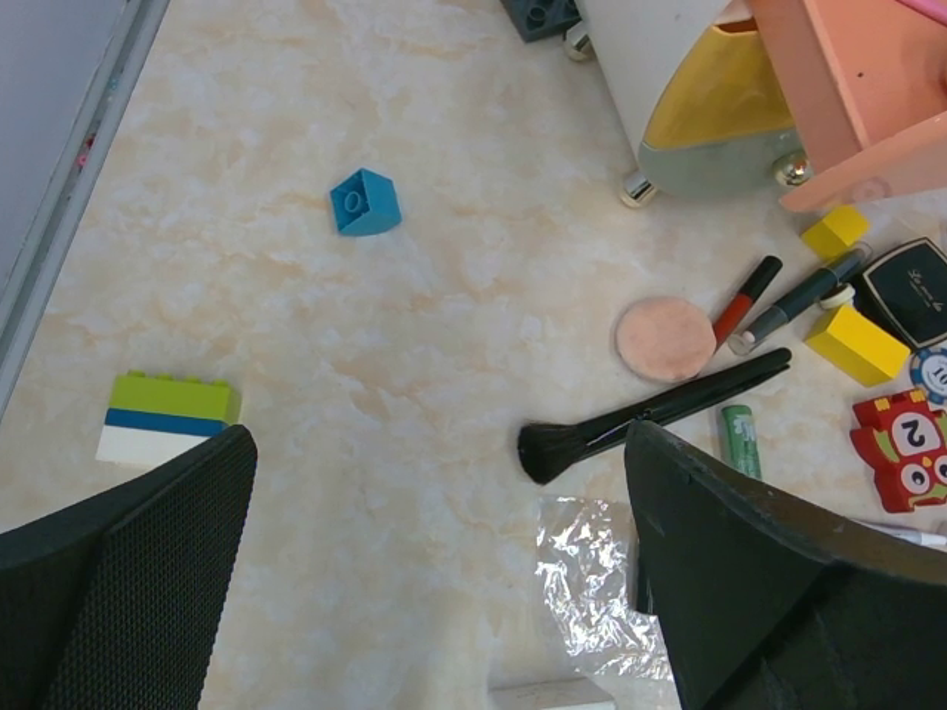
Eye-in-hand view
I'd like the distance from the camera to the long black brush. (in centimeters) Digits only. 39.1
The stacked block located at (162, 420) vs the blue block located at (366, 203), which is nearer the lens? stacked block
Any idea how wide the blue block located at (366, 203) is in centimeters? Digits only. 4.3
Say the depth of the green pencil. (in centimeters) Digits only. 38.1
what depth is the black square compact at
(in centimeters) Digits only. 41.5
